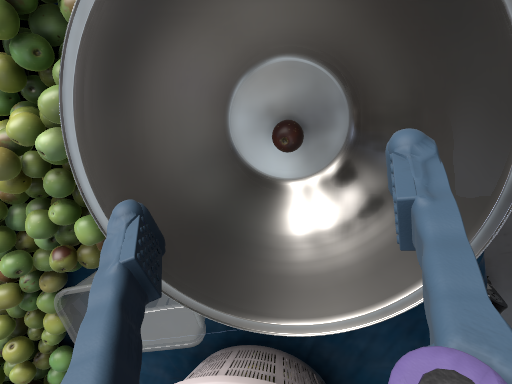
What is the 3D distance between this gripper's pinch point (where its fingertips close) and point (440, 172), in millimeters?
66

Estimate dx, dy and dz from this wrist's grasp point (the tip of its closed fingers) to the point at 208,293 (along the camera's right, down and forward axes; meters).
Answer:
(-0.039, 0.074, 0.096)

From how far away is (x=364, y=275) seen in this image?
229mm

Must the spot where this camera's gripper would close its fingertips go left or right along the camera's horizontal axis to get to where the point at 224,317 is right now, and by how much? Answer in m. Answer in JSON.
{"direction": "left", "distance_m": 0.026}

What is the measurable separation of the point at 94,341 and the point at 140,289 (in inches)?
1.16

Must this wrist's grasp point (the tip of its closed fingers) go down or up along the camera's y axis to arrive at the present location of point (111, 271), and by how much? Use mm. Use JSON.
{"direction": "down", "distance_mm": 25}

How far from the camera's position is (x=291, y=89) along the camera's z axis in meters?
0.278

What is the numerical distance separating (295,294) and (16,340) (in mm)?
395

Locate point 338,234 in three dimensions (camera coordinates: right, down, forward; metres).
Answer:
(0.071, 0.036, 0.268)

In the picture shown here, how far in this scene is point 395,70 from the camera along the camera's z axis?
0.230 m

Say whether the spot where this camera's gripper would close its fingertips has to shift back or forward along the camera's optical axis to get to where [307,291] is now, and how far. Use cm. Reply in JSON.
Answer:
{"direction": "forward", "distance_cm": 10.3}

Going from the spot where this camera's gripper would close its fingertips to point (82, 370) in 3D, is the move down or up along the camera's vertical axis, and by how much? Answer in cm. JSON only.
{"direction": "down", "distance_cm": 4.2}

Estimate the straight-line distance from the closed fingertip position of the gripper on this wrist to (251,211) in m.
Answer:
0.160

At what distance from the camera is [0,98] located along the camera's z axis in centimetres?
30.0

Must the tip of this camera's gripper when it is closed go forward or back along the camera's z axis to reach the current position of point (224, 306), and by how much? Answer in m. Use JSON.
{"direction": "forward", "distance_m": 0.091}

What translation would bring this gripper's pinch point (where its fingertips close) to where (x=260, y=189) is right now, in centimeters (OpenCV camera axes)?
(0.1, -0.3, 16.8)

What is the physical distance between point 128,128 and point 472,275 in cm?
23.0

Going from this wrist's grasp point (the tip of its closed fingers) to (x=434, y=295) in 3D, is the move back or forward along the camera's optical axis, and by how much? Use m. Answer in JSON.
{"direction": "back", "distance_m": 0.070}

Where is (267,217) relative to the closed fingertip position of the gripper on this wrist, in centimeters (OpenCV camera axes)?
(0.7, 2.3, 15.8)

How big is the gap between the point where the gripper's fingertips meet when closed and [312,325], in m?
0.124
